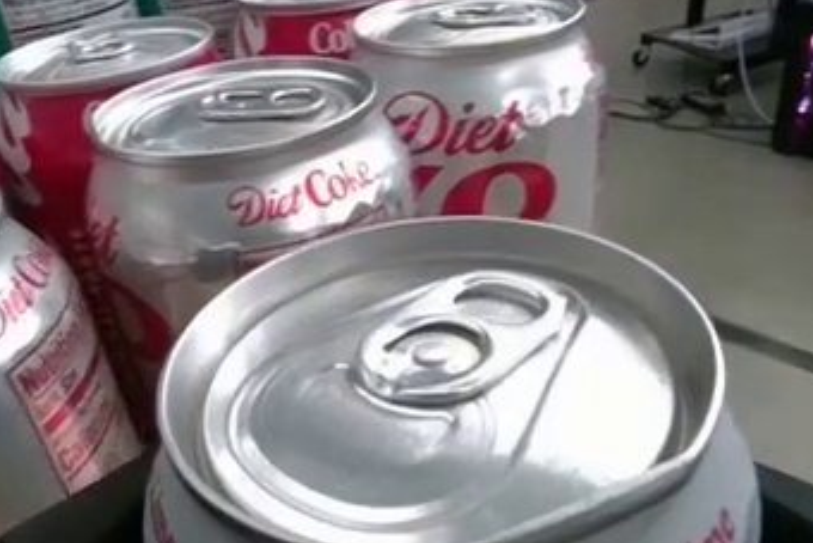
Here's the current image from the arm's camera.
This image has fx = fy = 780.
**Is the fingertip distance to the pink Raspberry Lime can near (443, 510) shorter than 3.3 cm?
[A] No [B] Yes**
[A]

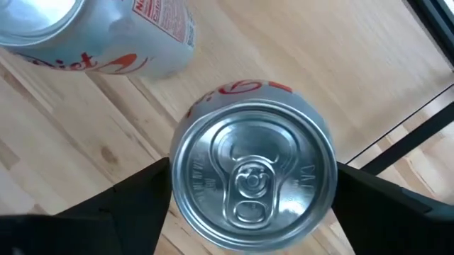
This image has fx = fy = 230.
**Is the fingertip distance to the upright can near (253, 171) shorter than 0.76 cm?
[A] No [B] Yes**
[A]

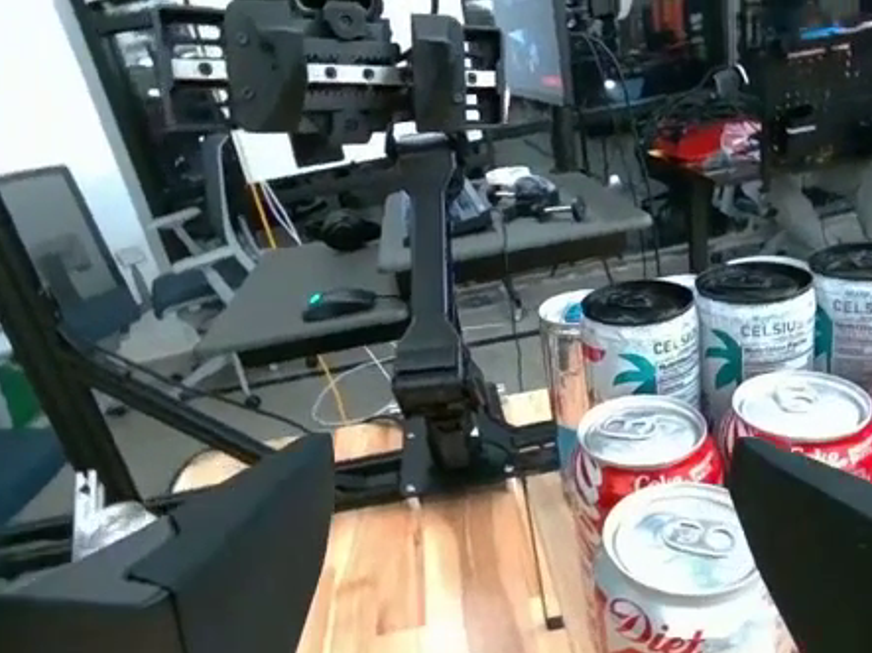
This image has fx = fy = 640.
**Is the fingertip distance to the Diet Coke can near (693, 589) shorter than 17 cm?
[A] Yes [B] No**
[A]

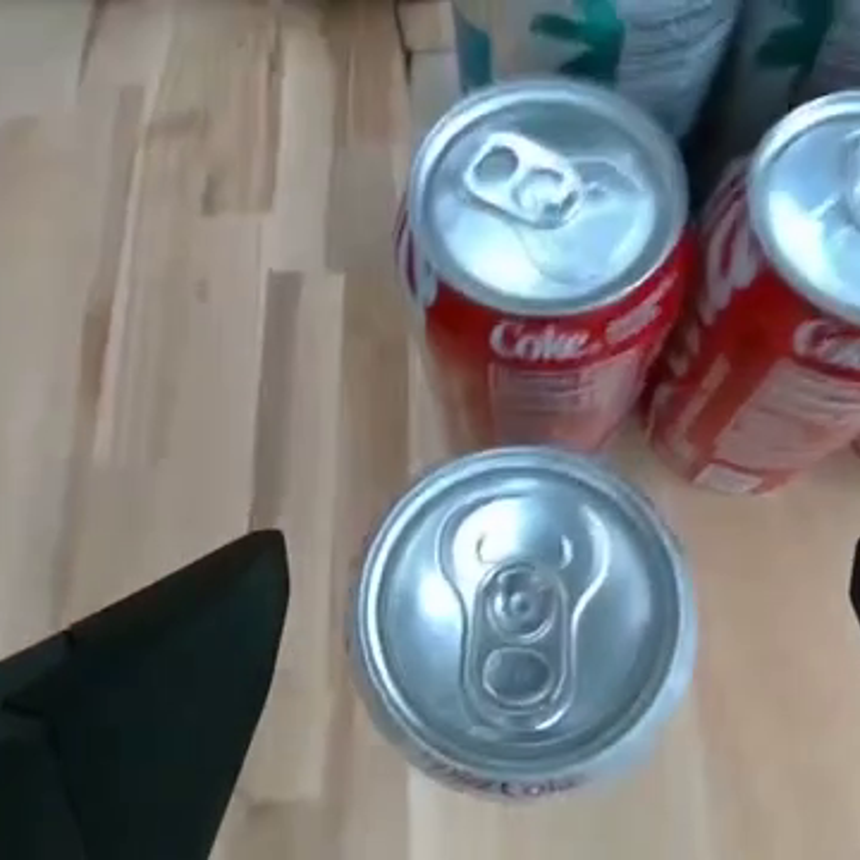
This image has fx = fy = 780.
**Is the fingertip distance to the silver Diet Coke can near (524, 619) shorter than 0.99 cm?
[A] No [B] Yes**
[A]

